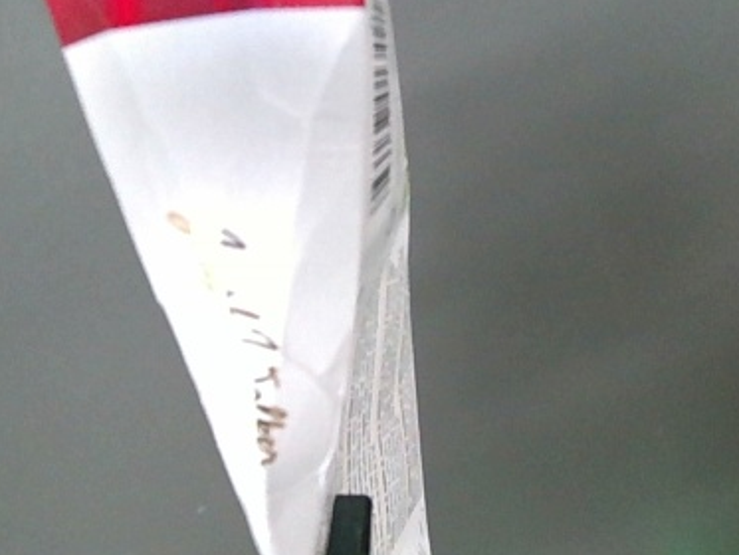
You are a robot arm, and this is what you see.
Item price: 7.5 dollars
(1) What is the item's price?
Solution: The item's price is 7.5 dollars.
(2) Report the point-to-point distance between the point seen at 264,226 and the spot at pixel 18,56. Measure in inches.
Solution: 19.3 inches.
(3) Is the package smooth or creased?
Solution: The package looks creased.
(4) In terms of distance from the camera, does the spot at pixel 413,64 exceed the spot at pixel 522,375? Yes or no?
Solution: No.
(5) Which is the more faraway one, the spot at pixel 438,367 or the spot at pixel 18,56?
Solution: The spot at pixel 438,367.
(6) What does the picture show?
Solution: A creased white and red package with a barcode, small print and some handwriting-like marks is seen up close against a plain grey background.
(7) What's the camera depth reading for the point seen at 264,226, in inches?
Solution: 4.3 inches.
